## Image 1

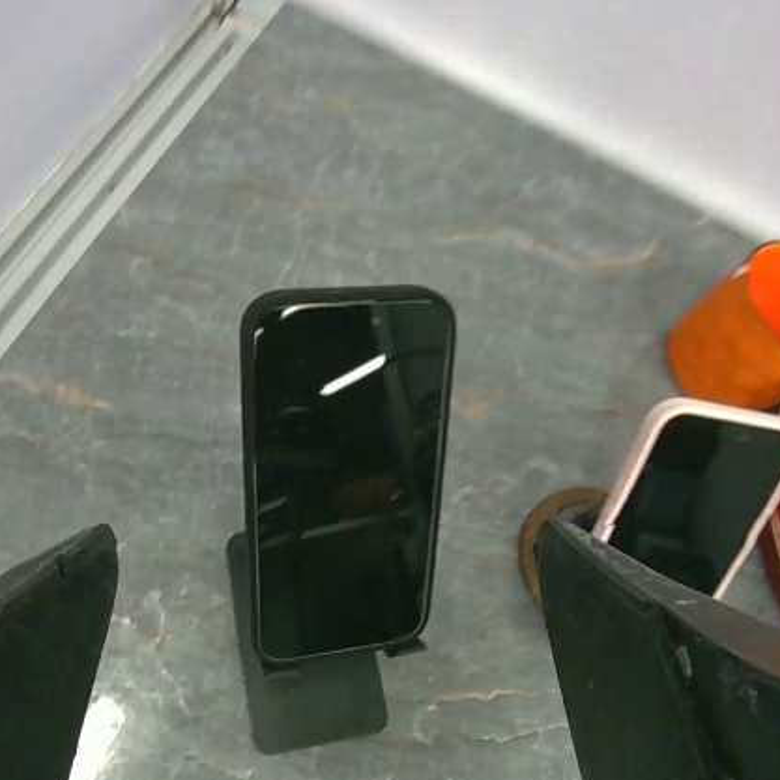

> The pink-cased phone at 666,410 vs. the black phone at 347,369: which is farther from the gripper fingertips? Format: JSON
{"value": "pink-cased phone"}
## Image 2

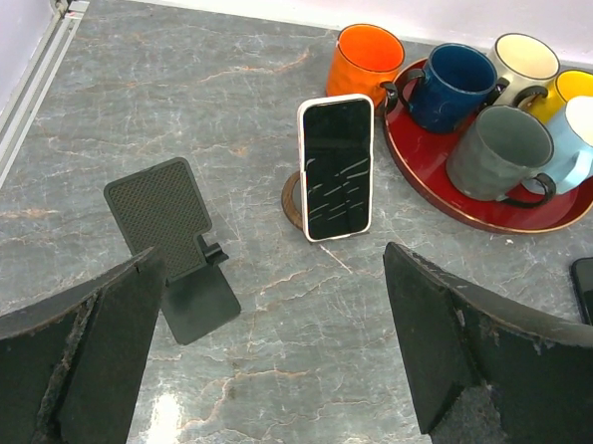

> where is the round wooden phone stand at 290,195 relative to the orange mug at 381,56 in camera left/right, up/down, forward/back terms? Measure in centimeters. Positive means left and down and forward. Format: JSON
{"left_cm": 12.1, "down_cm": 18.5, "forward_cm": -5.0}
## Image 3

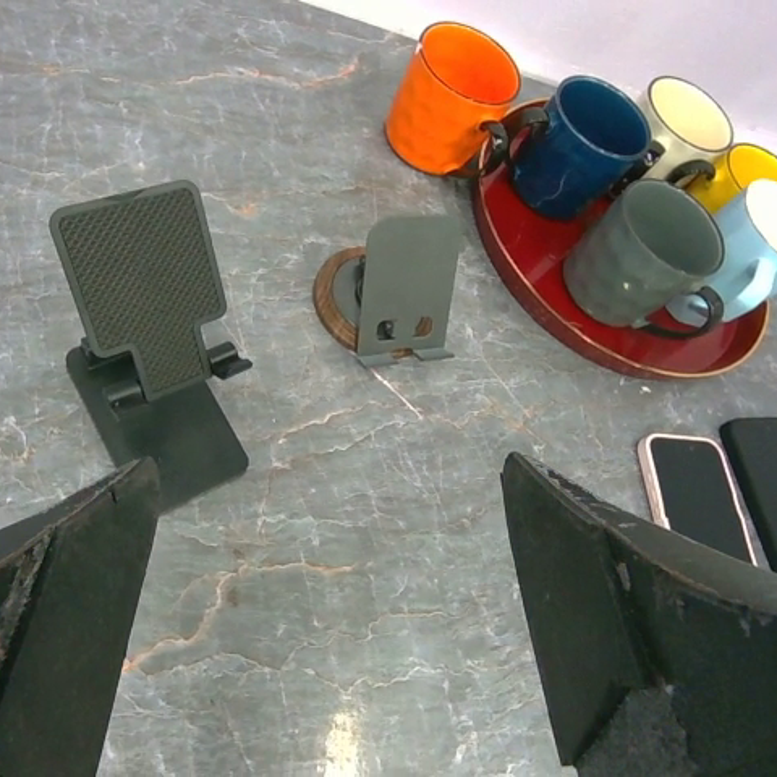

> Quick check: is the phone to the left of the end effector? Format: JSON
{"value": false}
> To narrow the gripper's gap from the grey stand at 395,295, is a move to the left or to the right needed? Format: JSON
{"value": "right"}
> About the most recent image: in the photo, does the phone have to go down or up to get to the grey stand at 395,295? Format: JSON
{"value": "up"}
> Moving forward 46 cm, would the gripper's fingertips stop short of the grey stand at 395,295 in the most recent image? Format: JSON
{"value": false}
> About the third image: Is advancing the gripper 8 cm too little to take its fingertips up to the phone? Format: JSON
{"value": true}
